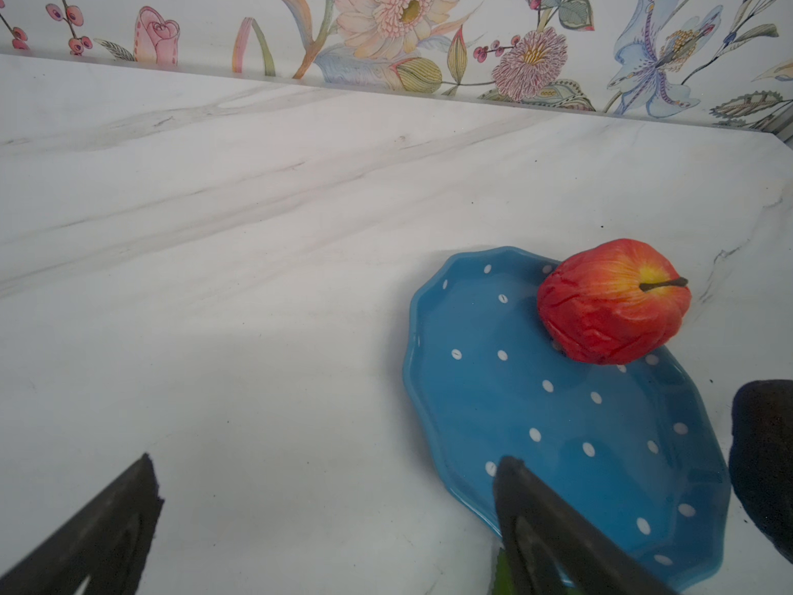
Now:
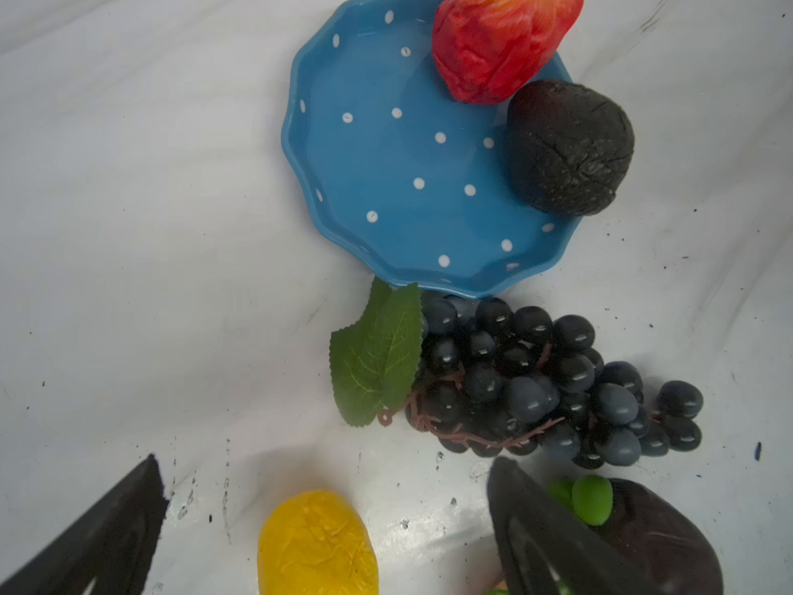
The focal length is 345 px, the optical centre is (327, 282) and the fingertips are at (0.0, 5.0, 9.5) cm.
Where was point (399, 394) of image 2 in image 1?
out of view
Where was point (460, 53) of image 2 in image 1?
[586, 330]
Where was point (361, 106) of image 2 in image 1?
[470, 345]
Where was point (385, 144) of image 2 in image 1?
[495, 385]
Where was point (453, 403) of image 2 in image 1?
out of view
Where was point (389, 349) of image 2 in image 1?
out of view
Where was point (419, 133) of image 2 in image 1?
[527, 379]
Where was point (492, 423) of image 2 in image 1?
out of view
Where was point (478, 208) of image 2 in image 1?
[600, 472]
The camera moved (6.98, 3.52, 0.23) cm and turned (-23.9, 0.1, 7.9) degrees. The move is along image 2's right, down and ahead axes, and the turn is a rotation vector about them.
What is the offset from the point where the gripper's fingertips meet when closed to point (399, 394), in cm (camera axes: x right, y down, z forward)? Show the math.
Same point in image 1: out of view, so can't triangulate
Depth by eye ~ 14.8 cm
Right of the camera ~ 3.1 cm
Down from the camera ~ 4.5 cm
Offset = (right, down, depth) - fingertips = (3.1, 4.5, 14.8) - (0.0, 5.0, 9.5) = (3.1, -0.5, 5.3) cm
Between the fingers? no
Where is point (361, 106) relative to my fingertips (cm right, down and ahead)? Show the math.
Same point in image 1: (470, 345)
Lens distortion: small
With the camera's turn undone = (470, 345) rotated by (23.9, -0.1, -7.9) degrees = (470, 178)
Disparity in x = 470 - 361 = 109 px
Pixels from centre = 470 - 327 = 143 px
Depth = (focal length * move right - pixels from centre * move ahead) / disparity = (345 * 6.98 - 143 * 0.23) / 109 = (2408.1 - 32.89) / 109 = 2375.21 / 109 = 21.8 cm
Right of the camera ~ 2.2 cm
Down from the camera ~ -10.4 cm
Offset = (right, down, depth) - fingertips = (2.2, -10.4, 21.8) - (0.0, 5.0, 9.5) = (2.2, -15.4, 12.3) cm
Between the fingers? no
